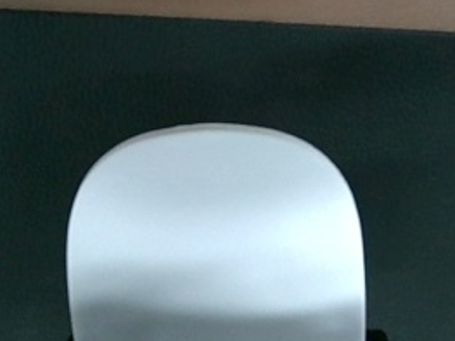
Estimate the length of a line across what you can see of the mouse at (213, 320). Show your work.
Physical span ≈ 6.1 cm
Endpoints: (71, 320), (365, 320)
Span in pixels = 365 − 71 = 294 px
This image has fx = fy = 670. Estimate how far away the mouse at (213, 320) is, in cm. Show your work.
Distance from the camera = focal length × physical span / span in pixels = 670 × 6.1 / 294 = 13.9 cm
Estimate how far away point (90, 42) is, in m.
0.165
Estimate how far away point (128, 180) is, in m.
0.131
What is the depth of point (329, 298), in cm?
13.7
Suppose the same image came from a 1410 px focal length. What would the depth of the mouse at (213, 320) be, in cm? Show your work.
Distance from the camera = focal length × physical span / span in pixels = 1410 × 6.1 / 294 = 29.3 cm
